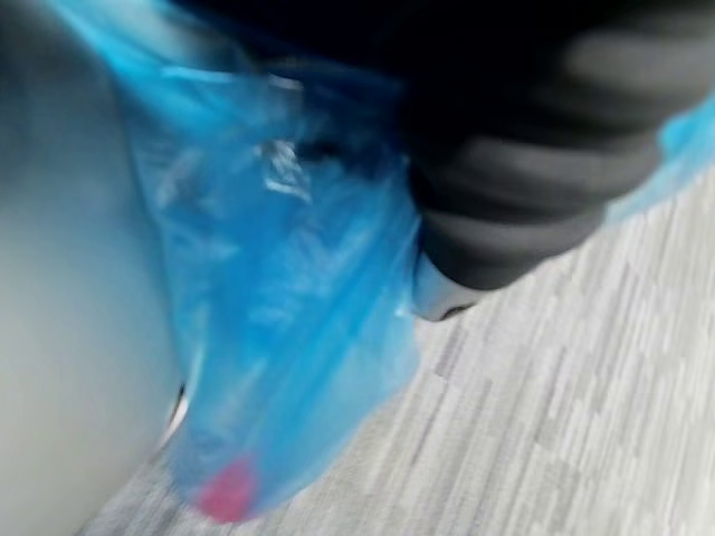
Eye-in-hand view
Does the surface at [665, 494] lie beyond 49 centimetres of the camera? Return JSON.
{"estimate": true}
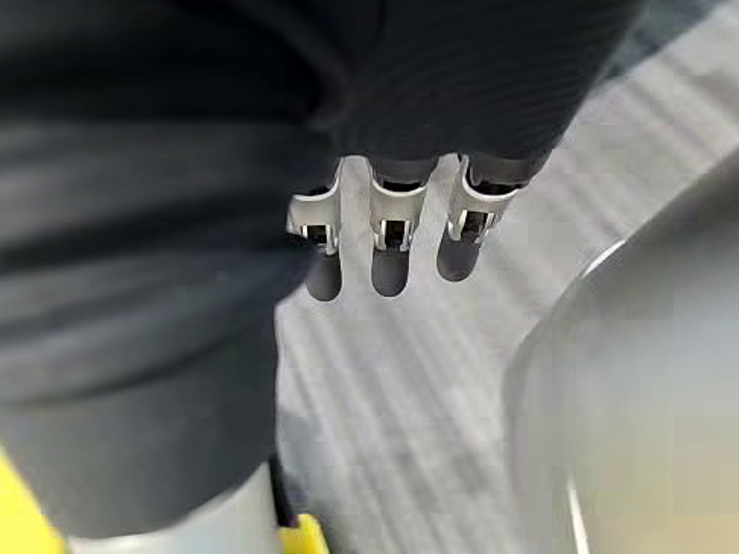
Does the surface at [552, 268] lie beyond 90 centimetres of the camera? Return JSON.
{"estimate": false}
